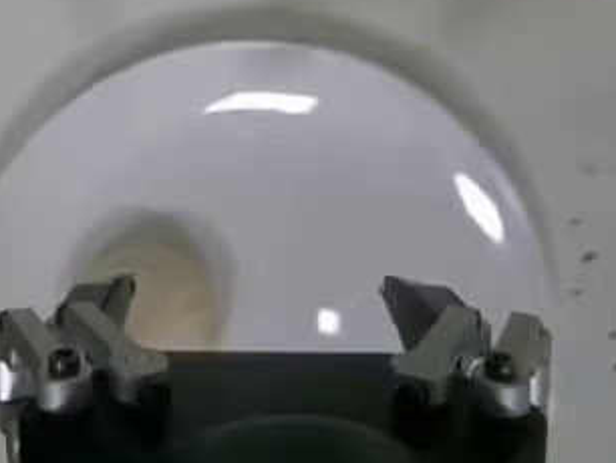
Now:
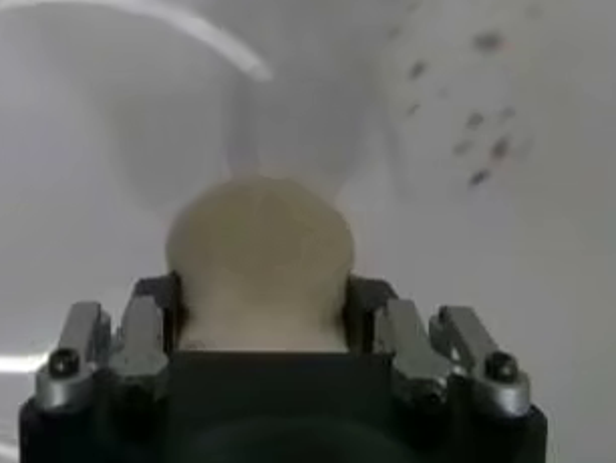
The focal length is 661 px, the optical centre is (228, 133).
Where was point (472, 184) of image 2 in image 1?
[615, 369]
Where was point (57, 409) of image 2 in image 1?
on the gripper
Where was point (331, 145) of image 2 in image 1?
[501, 311]
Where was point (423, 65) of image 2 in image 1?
[595, 254]
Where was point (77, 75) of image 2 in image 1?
[295, 203]
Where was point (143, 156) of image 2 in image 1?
[337, 285]
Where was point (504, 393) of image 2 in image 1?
on the gripper
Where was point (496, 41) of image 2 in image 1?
out of view
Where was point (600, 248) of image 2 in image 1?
out of view
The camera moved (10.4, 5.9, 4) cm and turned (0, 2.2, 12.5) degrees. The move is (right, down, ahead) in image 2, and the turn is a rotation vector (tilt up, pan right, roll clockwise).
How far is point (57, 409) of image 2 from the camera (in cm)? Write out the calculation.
In image 1: it moves with the camera, so can't triangulate
Estimated depth ~ 14.0 cm
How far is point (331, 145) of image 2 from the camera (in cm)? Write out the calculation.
In image 1: (501, 311)
Lens distortion: small
Without the rotation = (501, 311) rotated by (0, -2.2, -12.5) degrees = (503, 249)
Shift in x = 503 - 331 = 172 px
Pixels from centre = 503 - 228 = 275 px
Depth = (focal length * move right - pixels from centre * move ahead) / shift = (661 * 10.4 - 275 * 4) / 172 = (6874.4 - 1100) / 172 = 5774.4 / 172 = 33.6 cm
